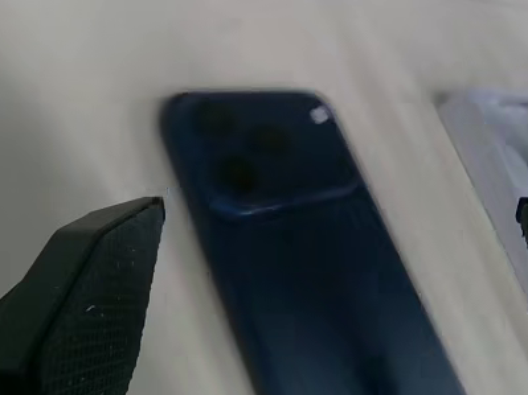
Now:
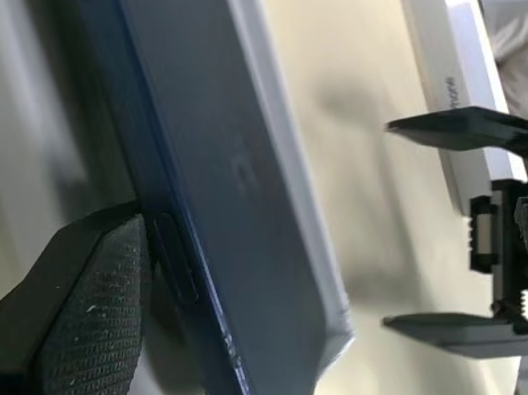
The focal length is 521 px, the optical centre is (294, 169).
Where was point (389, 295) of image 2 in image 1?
out of view
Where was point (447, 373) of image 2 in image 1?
out of view
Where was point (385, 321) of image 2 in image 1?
out of view
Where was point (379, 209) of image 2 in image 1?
out of view
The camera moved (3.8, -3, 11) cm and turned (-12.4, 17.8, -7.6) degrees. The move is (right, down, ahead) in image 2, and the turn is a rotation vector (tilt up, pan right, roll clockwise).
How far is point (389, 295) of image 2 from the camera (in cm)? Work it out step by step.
Same point in image 1: out of view, so can't triangulate
Depth ≈ 25.8 cm
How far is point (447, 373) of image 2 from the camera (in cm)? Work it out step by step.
Same point in image 1: out of view, so can't triangulate
Depth ≈ 30.0 cm
